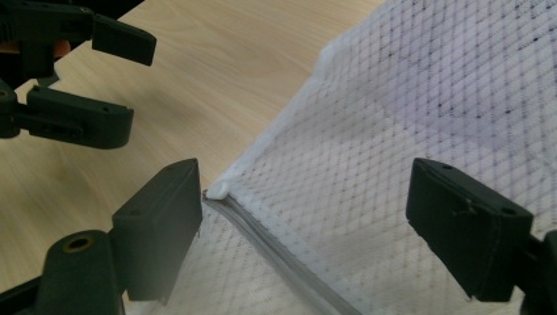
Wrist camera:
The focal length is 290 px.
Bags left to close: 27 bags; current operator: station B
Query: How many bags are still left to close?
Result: There are 27 bags left to close.
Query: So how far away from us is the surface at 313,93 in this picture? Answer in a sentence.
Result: The depth is 18.8cm.
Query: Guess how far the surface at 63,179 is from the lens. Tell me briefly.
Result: Looks like 22.5cm.
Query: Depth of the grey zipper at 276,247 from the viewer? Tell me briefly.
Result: 16.1cm.
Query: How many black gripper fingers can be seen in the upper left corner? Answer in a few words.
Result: Two fingers
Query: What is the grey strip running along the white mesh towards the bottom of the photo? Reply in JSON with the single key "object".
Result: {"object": "zipper"}
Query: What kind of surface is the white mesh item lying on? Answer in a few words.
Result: A light wood-grain surface
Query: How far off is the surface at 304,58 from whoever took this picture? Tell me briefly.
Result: 23.7cm, roughly.
